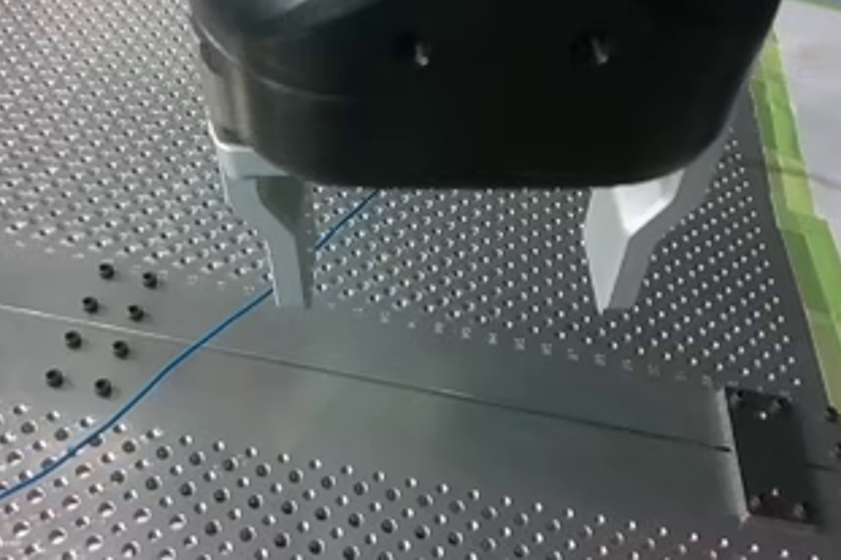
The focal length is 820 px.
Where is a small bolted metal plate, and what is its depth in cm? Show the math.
Position in the image: (777, 488)
Edge pixels: (759, 393), (780, 521)
Apparent span = √((780 − 759)² + (521 − 393)²) = 130 px
Real span ≈ 9.4 cm
Distance from the camera = focal length × real span / apparent span = 820 × 9.4 / 130 = 59.3 cm
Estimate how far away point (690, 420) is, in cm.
57.5
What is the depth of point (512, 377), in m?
0.572
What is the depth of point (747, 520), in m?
0.529
